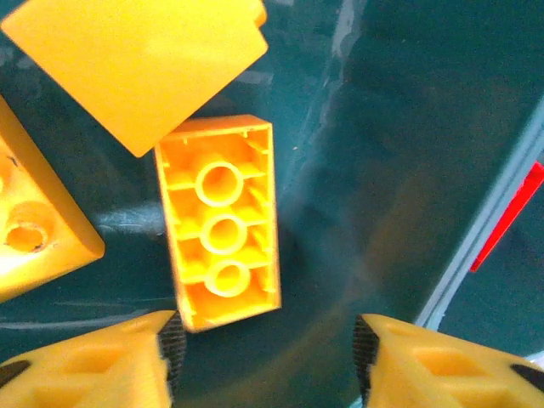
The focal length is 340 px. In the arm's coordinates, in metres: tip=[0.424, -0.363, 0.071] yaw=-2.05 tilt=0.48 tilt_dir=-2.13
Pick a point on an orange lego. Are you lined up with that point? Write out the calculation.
Orange lego: at (140, 63)
Going straight down, the gripper lands at: (243, 288)
Error right in the image ≈ -0.021 m
Error up in the image ≈ 0.068 m
Image right, in the arm's axes = (cos(yaw), sin(yaw)) = (cos(-2.05), sin(-2.05)) = (-0.461, -0.887)
Image up, in the arm's axes = (-sin(yaw), cos(yaw)) = (0.887, -0.461)
Move = error right * image right + error up * image up = -0.021 * (-0.461, -0.887) + 0.068 * (0.887, -0.461) = (0.070, -0.013) m
New position = tip + move = (0.424, -0.363) + (0.070, -0.013) = (0.494, -0.376) m
Distance to move = sqrt(0.070^2 + (-0.013)^2) = 0.071 m
Lined up (within 0.02 m)? 0.071 >= 0.02, so no
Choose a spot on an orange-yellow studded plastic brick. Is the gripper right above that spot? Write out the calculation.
Orange-yellow studded plastic brick: at (216, 161)
Going straight down, the gripper lands at: (243, 288)
Error right in the image ≈ -0.004 m
Error up in the image ≈ 0.042 m
Image right, in the arm's axes = (cos(yaw), sin(yaw)) = (cos(-2.05), sin(-2.05)) = (-0.461, -0.887)
Image up, in the arm's axes = (-sin(yaw), cos(yaw)) = (0.887, -0.461)
Move = error right * image right + error up * image up = -0.004 * (-0.461, -0.887) + 0.042 * (0.887, -0.461) = (0.039, -0.016) m
New position = tip + move = (0.424, -0.363) + (0.039, -0.016) = (0.463, -0.379) m
Distance to move = sqrt(0.039^2 + (-0.016)^2) = 0.042 m
Lined up (within 0.02 m)? 0.042 >= 0.02, so no
